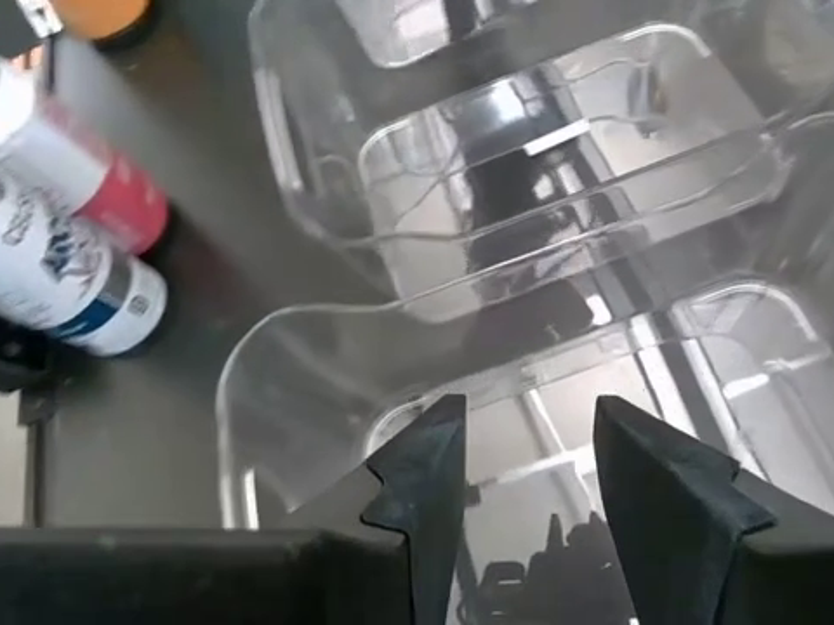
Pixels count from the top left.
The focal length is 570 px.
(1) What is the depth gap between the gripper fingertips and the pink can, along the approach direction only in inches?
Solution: 7.0 in along the approach axis.
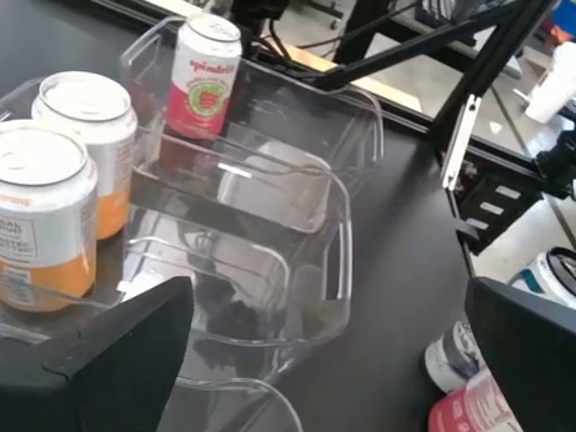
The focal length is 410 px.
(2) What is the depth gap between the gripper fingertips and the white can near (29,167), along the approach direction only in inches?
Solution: 4.8 in along the approach axis.
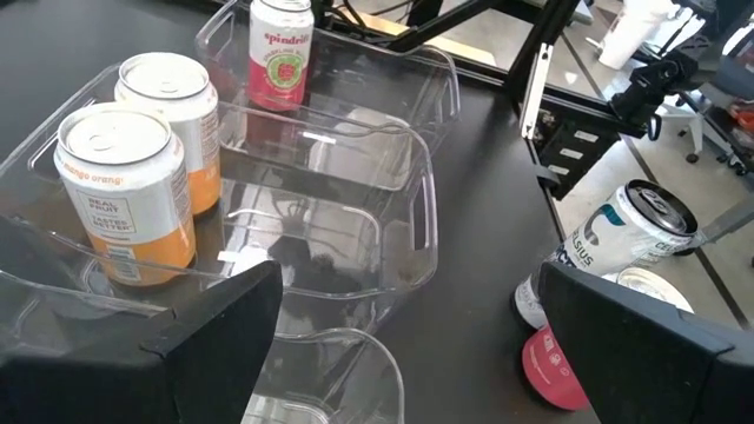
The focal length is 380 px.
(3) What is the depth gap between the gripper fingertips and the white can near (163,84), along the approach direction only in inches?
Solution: 7.3 in along the approach axis.
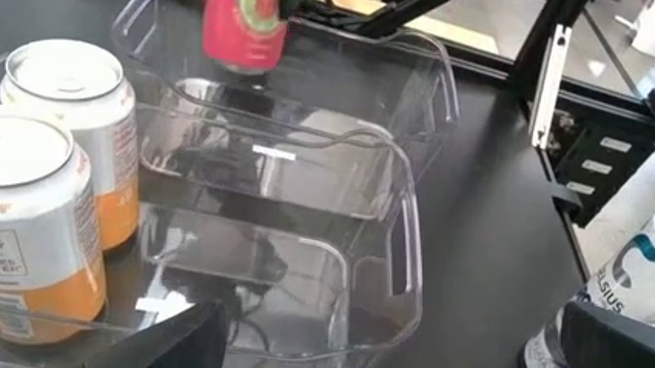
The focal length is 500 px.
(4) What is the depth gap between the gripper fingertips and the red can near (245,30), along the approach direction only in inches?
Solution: 13.0 in along the approach axis.
